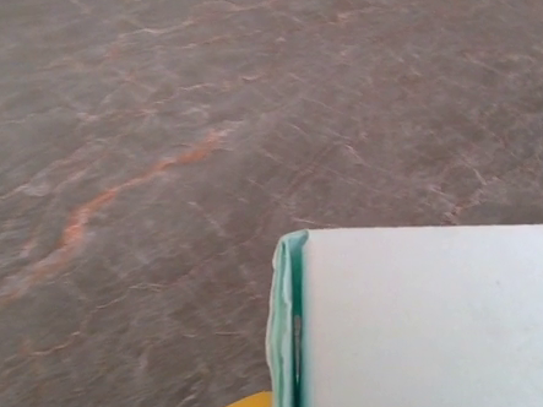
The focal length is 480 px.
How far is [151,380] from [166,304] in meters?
0.028

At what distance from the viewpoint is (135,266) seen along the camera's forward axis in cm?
18.0

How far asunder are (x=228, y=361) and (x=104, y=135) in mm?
123

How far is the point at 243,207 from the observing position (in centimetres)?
20.4

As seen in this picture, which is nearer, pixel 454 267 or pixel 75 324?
pixel 454 267

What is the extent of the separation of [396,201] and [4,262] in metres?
0.158

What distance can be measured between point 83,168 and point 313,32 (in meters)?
0.166

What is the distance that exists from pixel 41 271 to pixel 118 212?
0.036 meters

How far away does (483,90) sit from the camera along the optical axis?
27.9 cm

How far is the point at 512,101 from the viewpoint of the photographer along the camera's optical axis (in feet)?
0.899

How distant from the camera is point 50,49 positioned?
0.266 metres

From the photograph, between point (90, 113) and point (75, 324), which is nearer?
point (75, 324)

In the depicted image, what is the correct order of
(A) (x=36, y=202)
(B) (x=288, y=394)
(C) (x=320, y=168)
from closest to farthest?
(B) (x=288, y=394) → (A) (x=36, y=202) → (C) (x=320, y=168)

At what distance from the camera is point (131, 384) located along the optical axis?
0.496 ft

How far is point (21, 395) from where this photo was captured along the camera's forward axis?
0.146 metres

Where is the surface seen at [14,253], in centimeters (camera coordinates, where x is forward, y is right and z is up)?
(18.0, -9.4, -1.8)

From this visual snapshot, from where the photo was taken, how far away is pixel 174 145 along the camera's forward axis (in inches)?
8.88

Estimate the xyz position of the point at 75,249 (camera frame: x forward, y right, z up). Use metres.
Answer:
(0.183, -0.073, -0.017)

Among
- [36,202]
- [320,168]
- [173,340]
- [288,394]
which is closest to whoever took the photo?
[288,394]

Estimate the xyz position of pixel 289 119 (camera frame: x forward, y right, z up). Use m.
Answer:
(0.245, 0.010, 0.042)

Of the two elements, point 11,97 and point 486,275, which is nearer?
point 486,275

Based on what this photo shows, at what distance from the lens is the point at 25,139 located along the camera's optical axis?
0.723 ft

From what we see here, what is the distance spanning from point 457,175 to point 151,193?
141 mm
